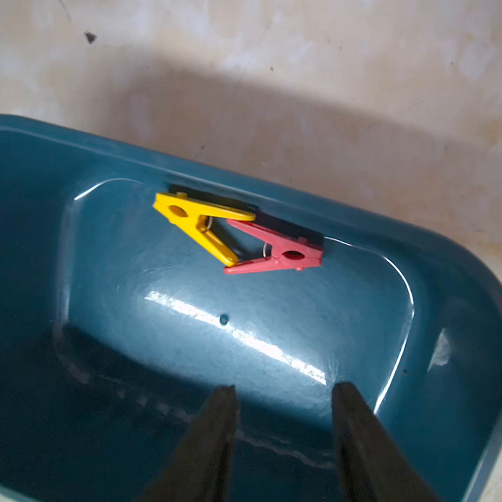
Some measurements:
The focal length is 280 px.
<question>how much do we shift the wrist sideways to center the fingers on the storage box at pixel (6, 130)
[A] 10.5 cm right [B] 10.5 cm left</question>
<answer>[B]</answer>
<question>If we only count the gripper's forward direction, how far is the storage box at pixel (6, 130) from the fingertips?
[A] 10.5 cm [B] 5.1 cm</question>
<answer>[B]</answer>
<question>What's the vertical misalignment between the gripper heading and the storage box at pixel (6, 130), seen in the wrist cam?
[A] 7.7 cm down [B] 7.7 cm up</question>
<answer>[B]</answer>
